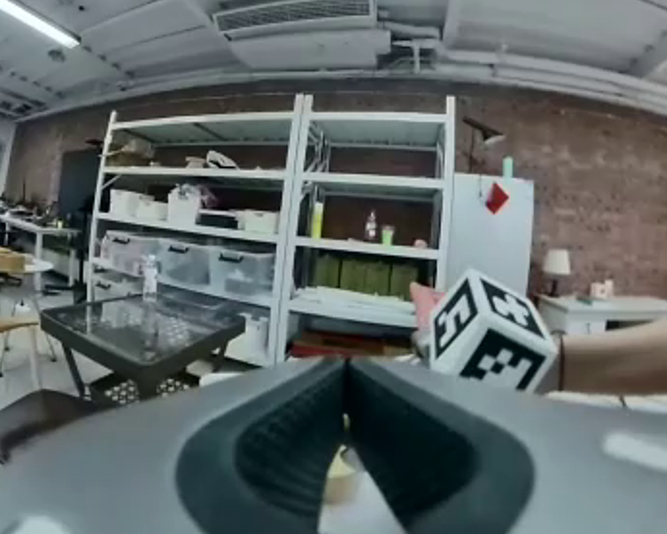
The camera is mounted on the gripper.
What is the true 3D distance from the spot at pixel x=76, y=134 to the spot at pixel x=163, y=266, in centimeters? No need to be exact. Just about 355 cm.
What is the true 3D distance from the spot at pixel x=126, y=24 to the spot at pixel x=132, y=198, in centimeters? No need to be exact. Just about 189 cm.
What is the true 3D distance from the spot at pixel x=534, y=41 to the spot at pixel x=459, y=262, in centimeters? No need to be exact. Just about 221 cm.
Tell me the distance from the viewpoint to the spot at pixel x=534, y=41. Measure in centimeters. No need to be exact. 180 cm or so.
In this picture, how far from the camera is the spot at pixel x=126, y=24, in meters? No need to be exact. The camera is 1.98 m from the spot at pixel x=126, y=24.
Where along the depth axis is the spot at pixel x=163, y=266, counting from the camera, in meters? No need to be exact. Close to 2.13 m.
